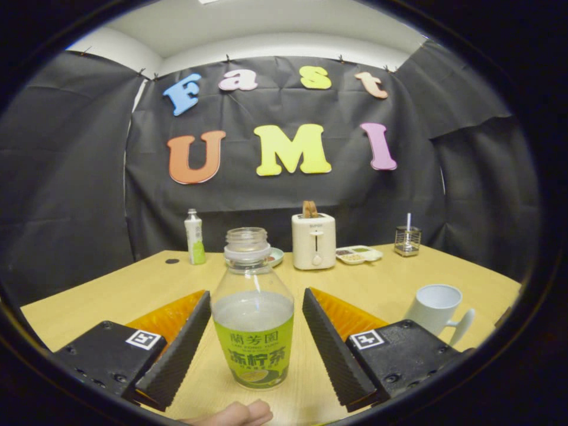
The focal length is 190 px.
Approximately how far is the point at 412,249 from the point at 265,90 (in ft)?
3.52

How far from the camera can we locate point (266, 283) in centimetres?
11.0

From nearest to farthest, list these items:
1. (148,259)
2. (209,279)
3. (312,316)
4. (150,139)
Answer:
(312,316) < (209,279) < (148,259) < (150,139)

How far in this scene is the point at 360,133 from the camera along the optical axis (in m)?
0.82

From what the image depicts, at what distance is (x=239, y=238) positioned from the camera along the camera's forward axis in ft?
0.36

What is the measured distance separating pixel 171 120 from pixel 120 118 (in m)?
0.32

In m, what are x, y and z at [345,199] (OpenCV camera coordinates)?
(0.271, -0.070, 0.811)

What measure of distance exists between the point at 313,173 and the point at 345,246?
15.68 inches

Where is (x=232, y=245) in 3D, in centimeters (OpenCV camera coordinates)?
(-3.1, 2.2, 11.1)

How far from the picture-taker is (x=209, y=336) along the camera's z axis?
0.703 ft

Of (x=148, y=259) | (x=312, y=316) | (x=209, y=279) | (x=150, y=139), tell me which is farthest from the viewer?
(x=150, y=139)

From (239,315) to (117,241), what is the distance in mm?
922

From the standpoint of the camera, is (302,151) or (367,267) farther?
(302,151)

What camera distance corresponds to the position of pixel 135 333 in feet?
0.17

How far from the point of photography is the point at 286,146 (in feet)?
2.69

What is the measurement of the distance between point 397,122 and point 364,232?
747 millimetres

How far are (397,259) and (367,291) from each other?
25.5 centimetres

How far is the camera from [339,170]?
0.82 metres

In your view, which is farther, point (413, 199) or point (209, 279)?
point (413, 199)

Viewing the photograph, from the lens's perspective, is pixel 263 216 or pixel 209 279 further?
pixel 263 216

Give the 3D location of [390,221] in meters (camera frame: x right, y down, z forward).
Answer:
(0.519, 0.044, 0.822)

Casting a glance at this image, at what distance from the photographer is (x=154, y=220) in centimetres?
77.1

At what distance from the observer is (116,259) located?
604mm
